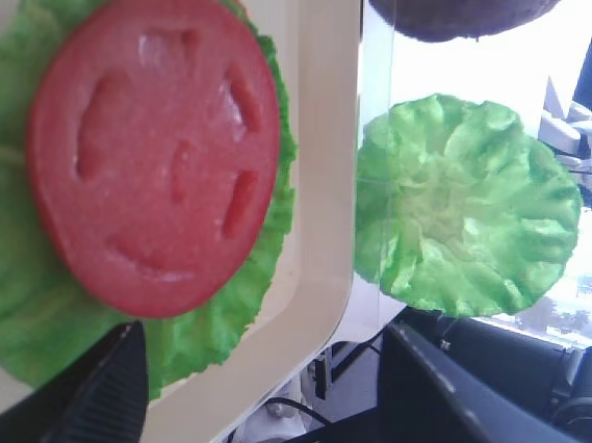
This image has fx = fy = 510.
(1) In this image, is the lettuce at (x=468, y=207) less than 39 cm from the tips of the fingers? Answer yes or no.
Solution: yes
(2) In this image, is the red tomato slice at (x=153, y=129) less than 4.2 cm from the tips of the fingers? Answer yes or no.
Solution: no
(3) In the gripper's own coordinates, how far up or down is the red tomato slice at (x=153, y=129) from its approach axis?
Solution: 4.9 cm up
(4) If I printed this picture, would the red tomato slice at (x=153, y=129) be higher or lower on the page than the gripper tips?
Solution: higher
